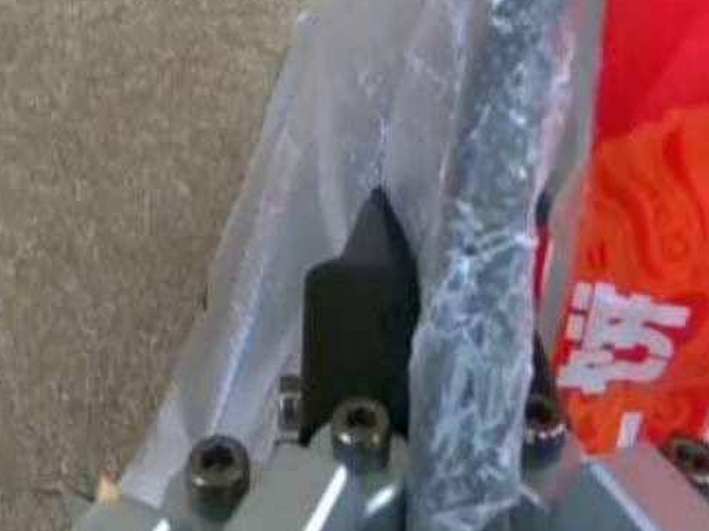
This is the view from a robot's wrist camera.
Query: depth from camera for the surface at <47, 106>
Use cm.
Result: 35.9 cm
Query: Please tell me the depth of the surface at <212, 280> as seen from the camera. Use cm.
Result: 36.6 cm
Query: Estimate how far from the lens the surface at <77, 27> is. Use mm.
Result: 377 mm
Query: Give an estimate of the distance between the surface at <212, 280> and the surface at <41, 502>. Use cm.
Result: 11.2 cm
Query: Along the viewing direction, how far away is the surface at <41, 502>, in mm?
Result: 309 mm
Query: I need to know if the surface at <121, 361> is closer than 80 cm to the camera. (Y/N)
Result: Y
